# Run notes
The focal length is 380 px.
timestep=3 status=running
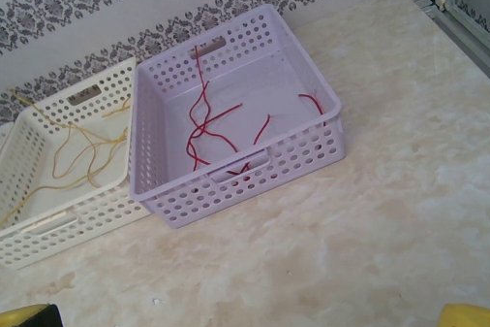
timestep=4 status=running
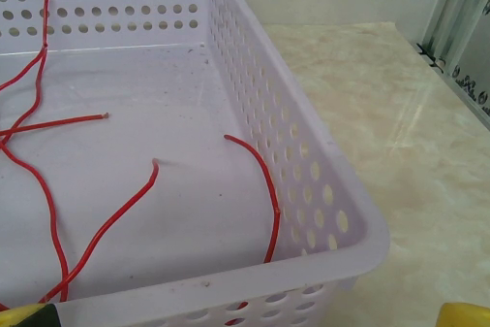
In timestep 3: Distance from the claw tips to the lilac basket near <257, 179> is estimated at 36 cm.
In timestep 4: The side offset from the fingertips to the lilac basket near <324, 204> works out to 3 cm right.
